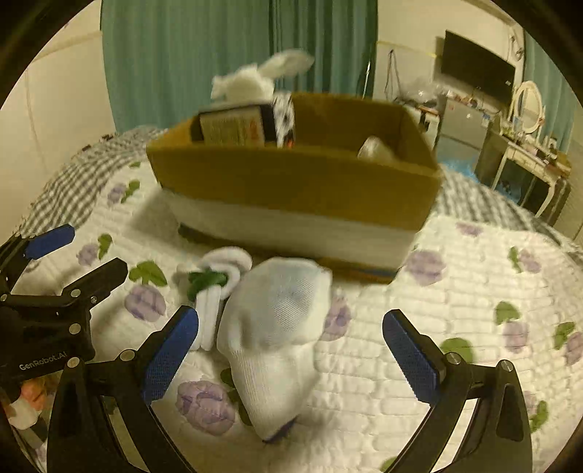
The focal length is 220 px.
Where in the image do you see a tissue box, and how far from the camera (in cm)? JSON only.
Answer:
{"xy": [244, 124], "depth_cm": 16.8}

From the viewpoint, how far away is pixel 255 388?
0.109 meters

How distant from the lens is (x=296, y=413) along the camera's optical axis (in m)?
0.109

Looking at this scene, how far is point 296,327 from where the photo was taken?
0.375ft

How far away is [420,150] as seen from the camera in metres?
0.148

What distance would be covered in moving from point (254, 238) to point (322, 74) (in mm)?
2007

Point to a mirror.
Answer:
[525,109]

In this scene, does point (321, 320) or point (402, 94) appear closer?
point (321, 320)

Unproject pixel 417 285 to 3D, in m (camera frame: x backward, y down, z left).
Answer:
(-0.179, 0.038, -0.116)

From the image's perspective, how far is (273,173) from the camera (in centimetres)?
12.5

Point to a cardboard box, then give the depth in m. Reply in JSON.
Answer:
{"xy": [292, 186], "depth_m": 0.128}

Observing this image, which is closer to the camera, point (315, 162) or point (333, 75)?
point (315, 162)

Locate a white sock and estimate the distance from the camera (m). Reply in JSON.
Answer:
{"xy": [277, 328], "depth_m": 0.113}

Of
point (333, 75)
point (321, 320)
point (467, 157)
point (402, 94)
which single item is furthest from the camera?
point (333, 75)

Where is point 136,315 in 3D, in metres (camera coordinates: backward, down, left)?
(-0.164, 0.066, 0.142)

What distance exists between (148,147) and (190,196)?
2.23 inches

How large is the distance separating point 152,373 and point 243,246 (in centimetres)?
13.6

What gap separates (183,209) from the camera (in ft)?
0.579

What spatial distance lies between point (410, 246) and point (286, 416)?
0.136m

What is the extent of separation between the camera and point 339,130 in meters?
0.255

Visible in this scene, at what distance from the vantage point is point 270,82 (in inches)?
6.03
